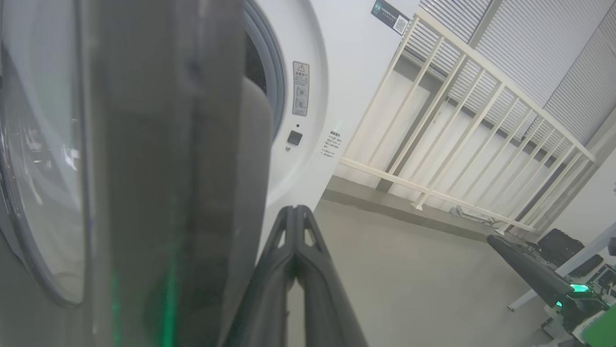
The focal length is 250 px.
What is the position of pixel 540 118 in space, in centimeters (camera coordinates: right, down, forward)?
(162.1, -38.1, 178.2)

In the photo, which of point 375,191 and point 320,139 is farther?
point 375,191

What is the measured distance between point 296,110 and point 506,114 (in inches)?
71.37

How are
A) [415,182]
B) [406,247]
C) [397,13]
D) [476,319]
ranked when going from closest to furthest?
[397,13] < [476,319] < [406,247] < [415,182]

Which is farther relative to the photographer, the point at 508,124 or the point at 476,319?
the point at 508,124

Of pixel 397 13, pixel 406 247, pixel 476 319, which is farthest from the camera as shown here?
pixel 406 247

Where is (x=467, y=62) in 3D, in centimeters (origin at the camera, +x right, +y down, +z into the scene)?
(92.8, -64.2, 151.2)

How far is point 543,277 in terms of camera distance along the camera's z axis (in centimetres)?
23.3

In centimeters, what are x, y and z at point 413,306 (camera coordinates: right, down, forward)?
(39.9, 50.7, 94.7)

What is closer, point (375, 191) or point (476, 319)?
point (476, 319)

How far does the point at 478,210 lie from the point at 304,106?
2.14 metres

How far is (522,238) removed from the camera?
2344 mm

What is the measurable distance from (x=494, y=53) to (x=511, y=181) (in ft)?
3.45

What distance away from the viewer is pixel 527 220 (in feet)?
7.48

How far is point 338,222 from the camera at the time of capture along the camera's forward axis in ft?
4.26

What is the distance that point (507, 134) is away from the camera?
1784mm

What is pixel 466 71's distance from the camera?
154.3 cm

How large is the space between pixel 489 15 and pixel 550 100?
2.801 feet

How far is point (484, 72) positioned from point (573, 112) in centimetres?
104.9

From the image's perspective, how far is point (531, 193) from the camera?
84.45 inches

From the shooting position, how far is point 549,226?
238.9cm

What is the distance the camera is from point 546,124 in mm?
1829

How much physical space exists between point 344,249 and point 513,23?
1.62 meters
